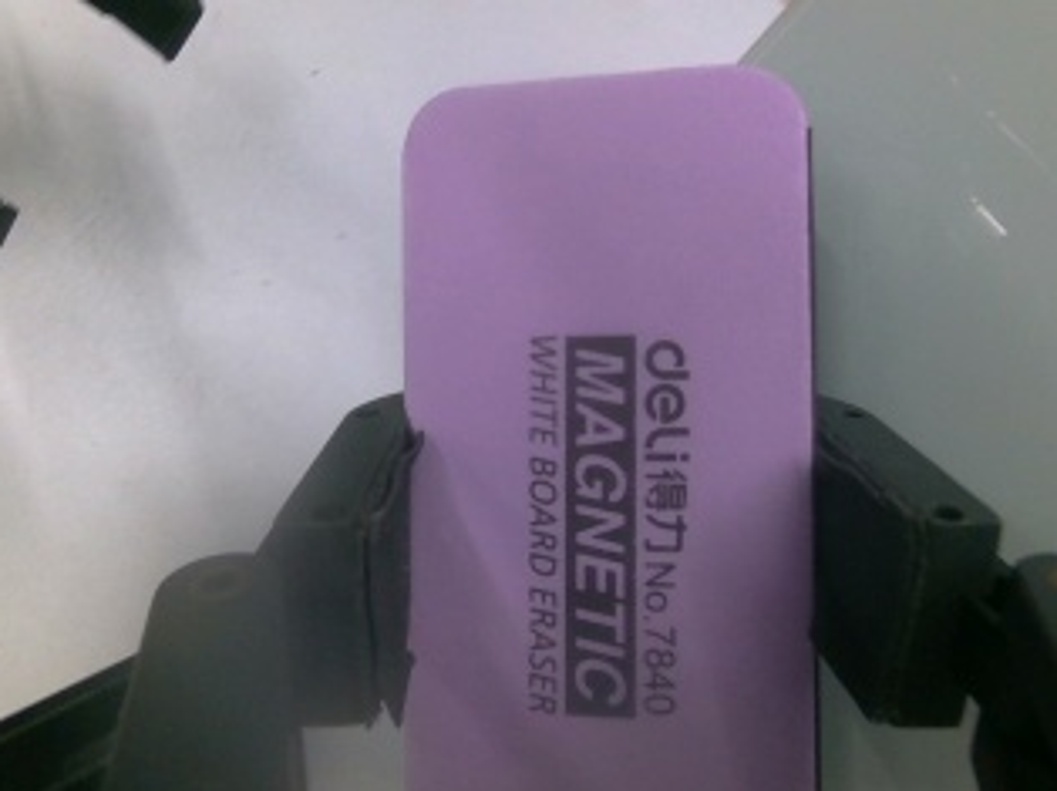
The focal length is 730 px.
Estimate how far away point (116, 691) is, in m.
0.066
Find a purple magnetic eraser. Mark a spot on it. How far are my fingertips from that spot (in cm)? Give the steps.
Where the fingertips would meet: pixel (591, 459), depth ≈ 11.2 cm
Purple magnetic eraser: pixel (610, 351), depth ≈ 8.9 cm
Forward = object depth − fingertip depth = 8.9 − 11.2 = -2.3 cm
Right of the fingertips ≈ 0.1 cm
Down from the fingertips ≈ -1.5 cm
Distance = √(forward² + right² + down²) = √((-2.3)² + 0.1² + (-1.5)²) = 2.7 cm
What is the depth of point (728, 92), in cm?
8.7
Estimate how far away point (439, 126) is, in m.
0.093
